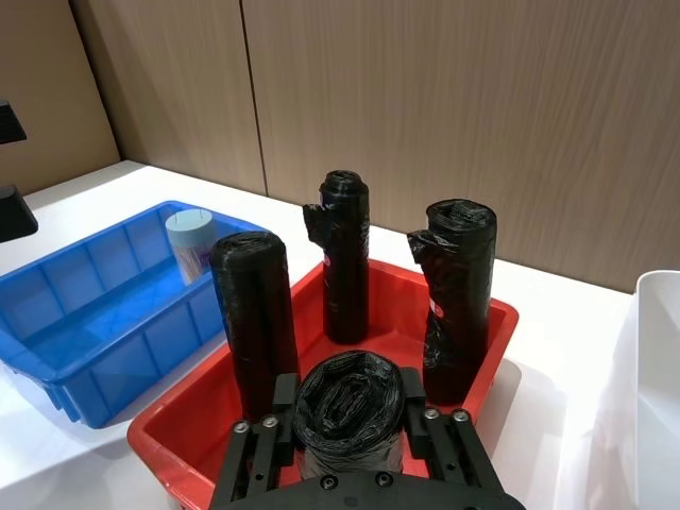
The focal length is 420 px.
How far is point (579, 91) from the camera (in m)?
0.39
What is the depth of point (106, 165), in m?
0.82
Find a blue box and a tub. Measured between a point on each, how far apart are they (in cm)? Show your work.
Blue box: pixel (100, 323), depth ≈ 42.9 cm
Tub: pixel (192, 242), depth ≈ 43.4 cm
Difference across the image ≈ 12.6 cm
Depth difference = 43.4 − 42.9 = 0.5 cm
Total distance = √(difference across the image² + depth difference²) = √(12.6² + 0.5²) = 12.6 cm
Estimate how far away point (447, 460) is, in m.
0.12
